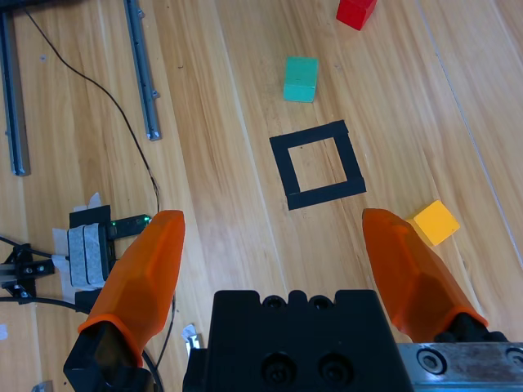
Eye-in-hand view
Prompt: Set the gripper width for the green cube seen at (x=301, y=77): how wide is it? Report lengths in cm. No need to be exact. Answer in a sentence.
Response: For the green cube seen at (x=301, y=77), the width is 4 cm.

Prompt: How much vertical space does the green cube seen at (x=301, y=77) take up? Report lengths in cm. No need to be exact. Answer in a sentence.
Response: In this pose, the height of the green cube seen at (x=301, y=77) is 4 cm.

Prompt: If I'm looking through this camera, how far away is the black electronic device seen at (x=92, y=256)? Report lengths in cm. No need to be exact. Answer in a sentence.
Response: The depth of the black electronic device seen at (x=92, y=256) is 39 cm.

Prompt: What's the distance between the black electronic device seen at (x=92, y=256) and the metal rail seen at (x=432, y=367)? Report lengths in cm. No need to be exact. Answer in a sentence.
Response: The real-world distance between the black electronic device seen at (x=92, y=256) and the metal rail seen at (x=432, y=367) is approximately 40 cm.

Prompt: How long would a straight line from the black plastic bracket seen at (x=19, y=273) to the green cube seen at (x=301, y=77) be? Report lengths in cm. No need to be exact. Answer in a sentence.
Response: Measured point to point, the black plastic bracket seen at (x=19, y=273) and the green cube seen at (x=301, y=77) are 43 cm apart.

